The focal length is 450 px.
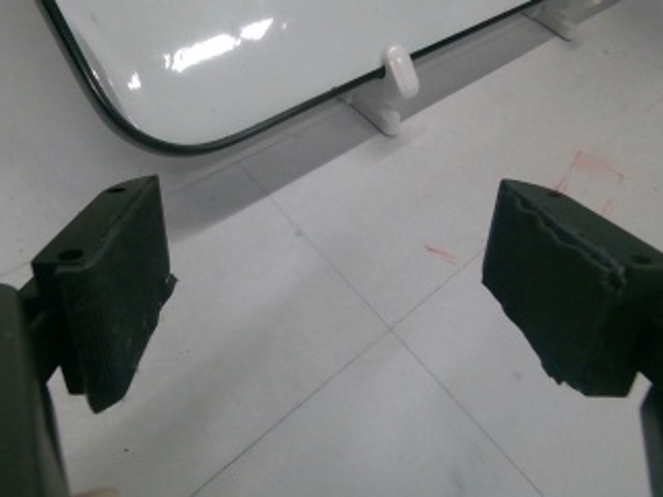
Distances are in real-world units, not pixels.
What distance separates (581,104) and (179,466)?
0.903 feet

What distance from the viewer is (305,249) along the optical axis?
0.565 ft

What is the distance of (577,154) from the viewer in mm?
241

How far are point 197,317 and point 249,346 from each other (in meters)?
0.020

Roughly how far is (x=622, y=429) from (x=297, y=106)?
0.532 ft

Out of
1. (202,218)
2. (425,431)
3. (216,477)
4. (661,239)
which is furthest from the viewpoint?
(661,239)

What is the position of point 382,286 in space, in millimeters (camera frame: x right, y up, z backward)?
(19, -14, -171)

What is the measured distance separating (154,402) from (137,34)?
0.369 feet

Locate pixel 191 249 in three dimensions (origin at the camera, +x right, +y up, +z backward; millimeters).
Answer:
(-51, 0, -161)

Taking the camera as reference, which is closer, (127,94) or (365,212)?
(127,94)

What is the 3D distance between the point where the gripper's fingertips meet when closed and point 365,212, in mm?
84

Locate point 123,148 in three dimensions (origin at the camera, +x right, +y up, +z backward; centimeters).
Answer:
(-8.6, 4.1, -17.9)

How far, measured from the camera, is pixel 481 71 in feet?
0.866

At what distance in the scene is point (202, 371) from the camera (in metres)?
0.139

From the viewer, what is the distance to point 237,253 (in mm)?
165

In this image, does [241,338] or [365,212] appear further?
[365,212]

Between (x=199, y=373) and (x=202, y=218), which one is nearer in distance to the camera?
(x=199, y=373)

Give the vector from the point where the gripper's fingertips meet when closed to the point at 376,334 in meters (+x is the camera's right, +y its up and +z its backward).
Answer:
(0.018, -0.035, -0.052)

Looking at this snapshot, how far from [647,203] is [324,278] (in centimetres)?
17.4

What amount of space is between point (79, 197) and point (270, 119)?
0.077 meters

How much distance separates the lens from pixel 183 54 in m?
0.142

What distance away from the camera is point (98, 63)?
0.419 feet

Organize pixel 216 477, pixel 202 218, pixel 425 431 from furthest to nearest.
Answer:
pixel 202 218 > pixel 425 431 > pixel 216 477

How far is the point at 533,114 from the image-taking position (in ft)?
0.825

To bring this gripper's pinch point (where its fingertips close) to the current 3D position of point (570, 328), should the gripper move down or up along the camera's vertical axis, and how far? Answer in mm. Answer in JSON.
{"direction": "down", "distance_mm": 19}

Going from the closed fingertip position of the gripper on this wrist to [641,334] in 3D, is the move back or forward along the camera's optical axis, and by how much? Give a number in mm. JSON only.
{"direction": "back", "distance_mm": 29}

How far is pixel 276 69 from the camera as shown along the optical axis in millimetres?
162
